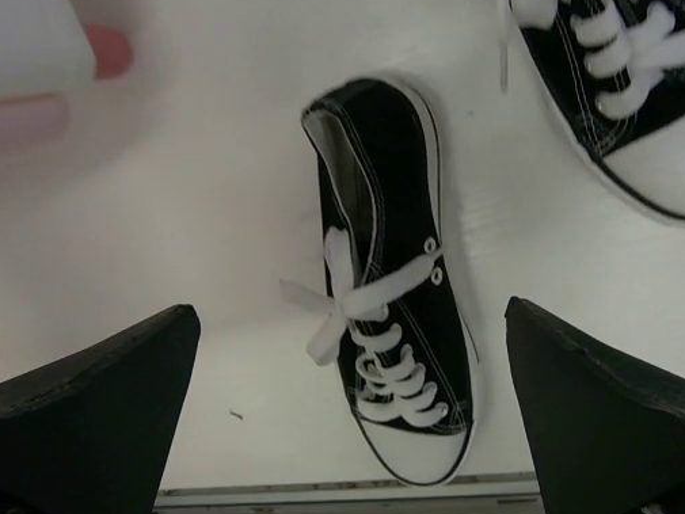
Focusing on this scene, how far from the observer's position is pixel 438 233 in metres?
0.282

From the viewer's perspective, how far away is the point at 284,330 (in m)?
0.376

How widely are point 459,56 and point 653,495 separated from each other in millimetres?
237

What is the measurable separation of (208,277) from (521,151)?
8.86 inches

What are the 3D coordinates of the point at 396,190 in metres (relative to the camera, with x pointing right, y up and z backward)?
(0.025, 0.031, -0.249)

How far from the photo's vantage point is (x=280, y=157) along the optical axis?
0.322m

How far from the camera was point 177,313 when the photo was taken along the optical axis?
137 millimetres

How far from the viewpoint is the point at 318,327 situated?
365 millimetres

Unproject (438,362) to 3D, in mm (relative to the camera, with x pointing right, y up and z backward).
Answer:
(52, -57, -291)

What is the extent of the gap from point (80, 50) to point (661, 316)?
33.1 centimetres

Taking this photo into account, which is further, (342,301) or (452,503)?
(452,503)

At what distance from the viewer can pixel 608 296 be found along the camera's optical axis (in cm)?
28.9

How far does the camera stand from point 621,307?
28.9 centimetres

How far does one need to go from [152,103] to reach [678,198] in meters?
0.296

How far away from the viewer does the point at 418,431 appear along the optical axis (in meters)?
0.313

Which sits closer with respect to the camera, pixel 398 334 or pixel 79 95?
pixel 398 334

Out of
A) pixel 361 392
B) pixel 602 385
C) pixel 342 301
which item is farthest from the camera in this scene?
pixel 361 392

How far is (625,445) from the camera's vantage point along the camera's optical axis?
7.7 cm

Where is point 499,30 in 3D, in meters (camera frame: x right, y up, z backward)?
(0.076, 0.110, -0.254)

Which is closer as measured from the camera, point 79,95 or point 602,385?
point 602,385

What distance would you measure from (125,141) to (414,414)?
251mm

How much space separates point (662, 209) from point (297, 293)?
21.9 cm

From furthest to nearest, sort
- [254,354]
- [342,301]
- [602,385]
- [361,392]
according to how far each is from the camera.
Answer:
[254,354] > [361,392] > [342,301] > [602,385]
